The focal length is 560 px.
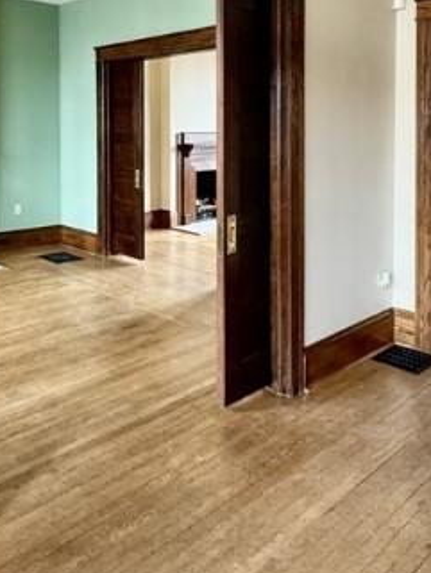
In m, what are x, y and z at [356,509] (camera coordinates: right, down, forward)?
(0.52, 0.79, 2.47)

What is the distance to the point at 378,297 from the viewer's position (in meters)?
3.80

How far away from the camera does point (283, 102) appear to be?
2829mm

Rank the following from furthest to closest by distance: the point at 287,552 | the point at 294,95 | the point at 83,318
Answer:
the point at 83,318, the point at 294,95, the point at 287,552

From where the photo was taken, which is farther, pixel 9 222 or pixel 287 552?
pixel 9 222

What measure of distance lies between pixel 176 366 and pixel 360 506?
4.71 ft

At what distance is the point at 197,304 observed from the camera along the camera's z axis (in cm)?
484

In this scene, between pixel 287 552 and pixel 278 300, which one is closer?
pixel 287 552

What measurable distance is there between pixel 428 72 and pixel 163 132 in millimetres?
5222

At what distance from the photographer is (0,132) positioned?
605 cm

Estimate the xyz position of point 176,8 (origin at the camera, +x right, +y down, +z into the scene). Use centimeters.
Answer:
(-36, -261, 479)

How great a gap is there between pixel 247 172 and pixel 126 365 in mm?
1475

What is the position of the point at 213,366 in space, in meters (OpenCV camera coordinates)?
(-0.02, 0.43, 3.64)

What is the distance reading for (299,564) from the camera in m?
2.20

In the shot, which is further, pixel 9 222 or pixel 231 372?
pixel 9 222

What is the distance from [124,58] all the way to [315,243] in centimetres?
346

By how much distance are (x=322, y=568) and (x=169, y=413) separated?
3.69 ft

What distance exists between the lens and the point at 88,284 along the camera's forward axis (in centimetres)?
530

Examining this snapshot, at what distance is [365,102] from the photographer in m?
3.32

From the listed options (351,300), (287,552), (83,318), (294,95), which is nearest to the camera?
(287,552)

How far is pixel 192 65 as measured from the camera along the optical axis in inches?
314

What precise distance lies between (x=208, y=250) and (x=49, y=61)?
2.98 m

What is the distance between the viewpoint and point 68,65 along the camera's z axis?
6.16 meters
